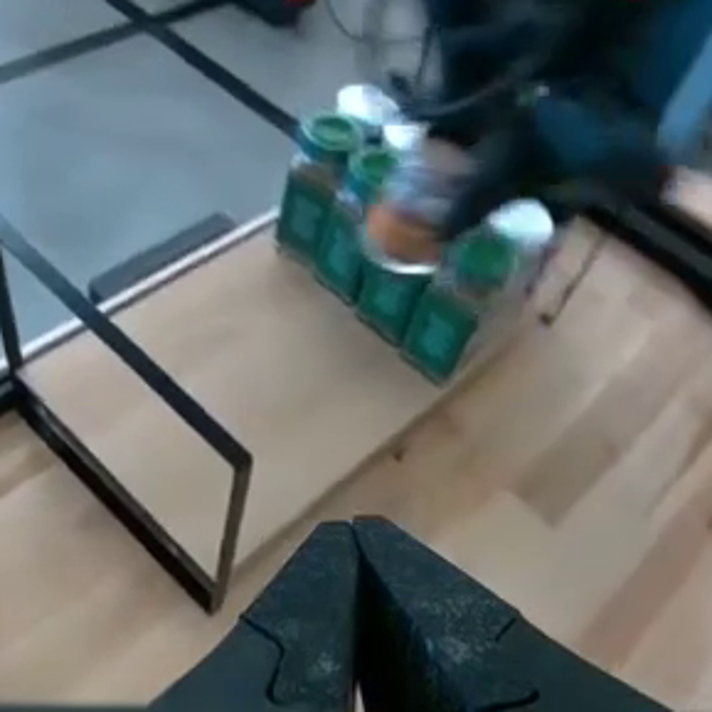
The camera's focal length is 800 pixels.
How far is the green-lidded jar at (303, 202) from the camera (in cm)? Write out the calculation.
Real span ~ 10.9 cm
Endpoints: (284, 253), (337, 115)
Span in pixels = sqrt((337 - 284)**2 + (253 - 115)**2) = 148 px
Depth = focal length * real span / span in pixels = 800 * 10.9 / 148 = 58.9 cm
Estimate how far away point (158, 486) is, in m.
0.491
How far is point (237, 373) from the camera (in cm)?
55.0
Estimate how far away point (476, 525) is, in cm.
56.1
